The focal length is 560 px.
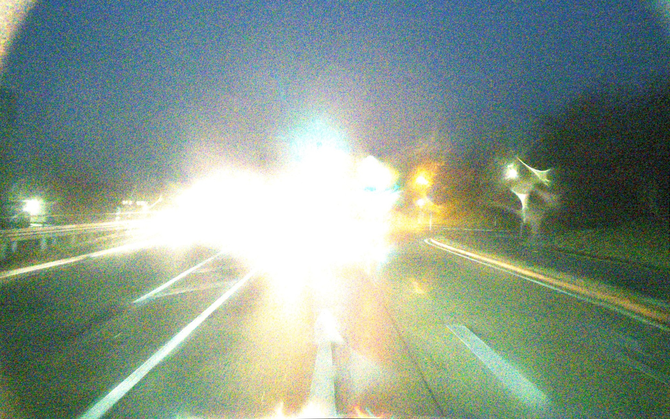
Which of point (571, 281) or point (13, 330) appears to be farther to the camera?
point (571, 281)

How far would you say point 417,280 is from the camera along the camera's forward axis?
1236 cm

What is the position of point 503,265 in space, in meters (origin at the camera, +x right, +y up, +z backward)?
(4.62, -1.59, -15.96)

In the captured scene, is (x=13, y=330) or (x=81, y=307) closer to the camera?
(x=13, y=330)

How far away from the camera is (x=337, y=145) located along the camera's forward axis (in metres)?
43.9

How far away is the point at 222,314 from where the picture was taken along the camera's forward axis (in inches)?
314

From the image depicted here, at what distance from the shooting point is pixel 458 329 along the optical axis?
7.33 meters

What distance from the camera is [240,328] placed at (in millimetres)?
7337

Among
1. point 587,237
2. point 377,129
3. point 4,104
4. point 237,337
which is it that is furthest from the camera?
point 377,129

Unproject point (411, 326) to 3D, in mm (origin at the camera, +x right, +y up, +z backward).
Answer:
(940, -1514, -7457)

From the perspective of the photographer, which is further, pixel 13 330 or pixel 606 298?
pixel 606 298

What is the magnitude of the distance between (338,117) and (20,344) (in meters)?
38.4

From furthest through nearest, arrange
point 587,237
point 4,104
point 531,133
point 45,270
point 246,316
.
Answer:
1. point 531,133
2. point 587,237
3. point 4,104
4. point 45,270
5. point 246,316

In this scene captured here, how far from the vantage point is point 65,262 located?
1395 centimetres

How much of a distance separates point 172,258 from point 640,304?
39.1 ft

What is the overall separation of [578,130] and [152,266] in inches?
2413

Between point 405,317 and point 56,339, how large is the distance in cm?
445

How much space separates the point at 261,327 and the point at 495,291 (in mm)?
5322

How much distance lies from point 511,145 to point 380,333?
29.5 m

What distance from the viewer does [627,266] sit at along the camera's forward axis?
15.0 meters

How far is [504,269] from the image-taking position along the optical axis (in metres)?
15.0

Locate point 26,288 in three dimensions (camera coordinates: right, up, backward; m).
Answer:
(-5.51, -1.39, -9.90)

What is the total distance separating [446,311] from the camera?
8.45 m
